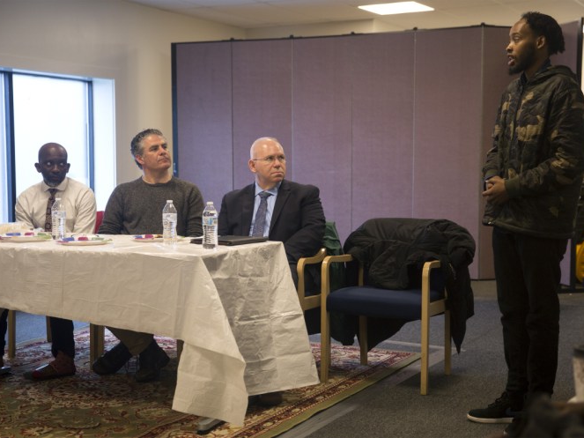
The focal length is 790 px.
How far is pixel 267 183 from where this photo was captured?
4.33 m

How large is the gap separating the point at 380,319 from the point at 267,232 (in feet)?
2.62

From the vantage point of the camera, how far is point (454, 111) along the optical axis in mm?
7524

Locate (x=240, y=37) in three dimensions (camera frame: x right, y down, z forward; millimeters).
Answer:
(-672, -2347, 10230)

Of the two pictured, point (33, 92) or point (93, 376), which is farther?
point (33, 92)

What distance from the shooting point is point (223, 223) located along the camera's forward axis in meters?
4.41

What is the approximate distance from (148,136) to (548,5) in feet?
19.2

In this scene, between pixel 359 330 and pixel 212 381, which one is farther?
pixel 359 330

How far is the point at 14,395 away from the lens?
3796 millimetres

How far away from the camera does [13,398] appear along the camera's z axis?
3.74 metres

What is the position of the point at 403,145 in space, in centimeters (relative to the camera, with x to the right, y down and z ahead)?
(109, -72, 771)

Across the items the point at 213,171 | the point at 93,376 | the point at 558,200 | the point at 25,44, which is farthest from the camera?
the point at 213,171

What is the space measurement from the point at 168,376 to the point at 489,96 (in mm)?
4637

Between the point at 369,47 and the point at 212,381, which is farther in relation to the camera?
the point at 369,47

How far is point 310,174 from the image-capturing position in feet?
26.6

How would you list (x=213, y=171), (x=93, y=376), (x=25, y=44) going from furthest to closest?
(x=213, y=171) > (x=25, y=44) > (x=93, y=376)

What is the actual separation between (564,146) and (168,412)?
6.58 ft

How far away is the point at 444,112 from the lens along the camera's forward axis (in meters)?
7.56

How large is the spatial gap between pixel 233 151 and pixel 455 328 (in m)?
4.79

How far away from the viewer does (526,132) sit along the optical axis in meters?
3.04

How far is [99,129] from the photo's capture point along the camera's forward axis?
8.31m

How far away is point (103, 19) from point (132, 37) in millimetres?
448

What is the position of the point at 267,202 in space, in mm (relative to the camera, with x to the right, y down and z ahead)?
(-135, -92, 4338)
